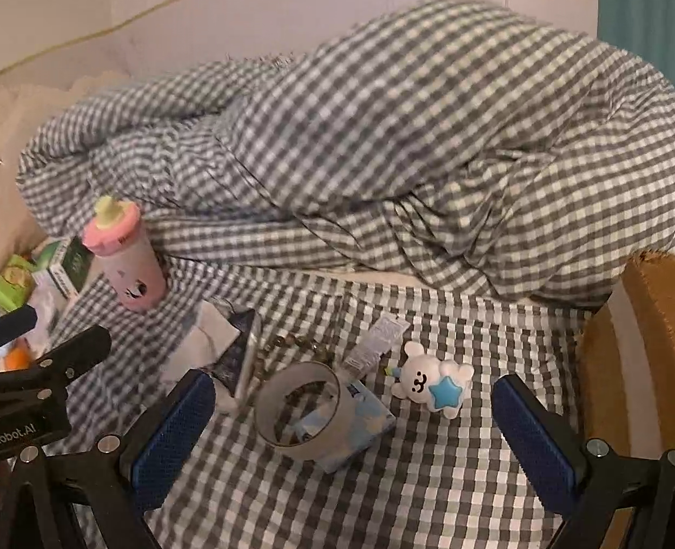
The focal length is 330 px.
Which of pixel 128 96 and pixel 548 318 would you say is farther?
pixel 128 96

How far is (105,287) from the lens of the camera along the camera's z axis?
438 millimetres

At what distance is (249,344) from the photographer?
0.331 metres

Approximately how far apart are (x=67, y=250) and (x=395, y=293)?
530 mm

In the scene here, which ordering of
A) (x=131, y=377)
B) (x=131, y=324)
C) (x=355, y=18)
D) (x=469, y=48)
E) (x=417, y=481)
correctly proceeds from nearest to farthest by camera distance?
(x=417, y=481)
(x=469, y=48)
(x=131, y=377)
(x=131, y=324)
(x=355, y=18)

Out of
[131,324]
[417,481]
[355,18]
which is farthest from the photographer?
[355,18]

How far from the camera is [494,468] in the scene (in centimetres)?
21.5

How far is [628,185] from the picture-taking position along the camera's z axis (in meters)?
0.235

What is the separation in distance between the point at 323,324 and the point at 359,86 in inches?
9.82

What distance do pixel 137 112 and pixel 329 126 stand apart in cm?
34.4

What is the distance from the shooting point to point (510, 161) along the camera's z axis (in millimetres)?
291

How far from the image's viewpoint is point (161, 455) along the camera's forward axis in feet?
0.241

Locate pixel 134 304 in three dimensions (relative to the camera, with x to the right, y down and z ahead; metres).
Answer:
(-0.283, 0.041, 0.403)

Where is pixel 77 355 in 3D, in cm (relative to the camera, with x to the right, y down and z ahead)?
(-12.5, 3.8, 12.0)

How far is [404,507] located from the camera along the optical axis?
0.677 feet

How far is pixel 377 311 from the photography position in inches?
14.34

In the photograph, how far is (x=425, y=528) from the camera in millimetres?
190

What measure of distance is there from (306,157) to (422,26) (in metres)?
0.184

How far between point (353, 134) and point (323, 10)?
3.175 ft

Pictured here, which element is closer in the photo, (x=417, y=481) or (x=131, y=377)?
(x=417, y=481)

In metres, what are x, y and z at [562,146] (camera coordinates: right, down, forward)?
(0.232, -0.134, 0.271)

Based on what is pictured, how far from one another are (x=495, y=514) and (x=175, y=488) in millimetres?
265

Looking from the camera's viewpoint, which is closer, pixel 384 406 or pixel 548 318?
pixel 384 406
